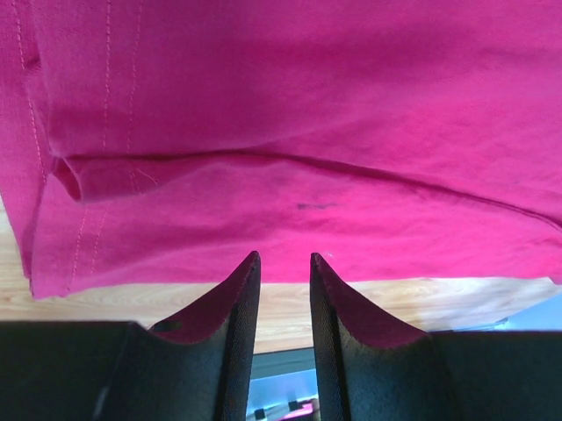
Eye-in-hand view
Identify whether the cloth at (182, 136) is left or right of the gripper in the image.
left
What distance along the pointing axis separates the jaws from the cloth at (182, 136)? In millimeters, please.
12 mm
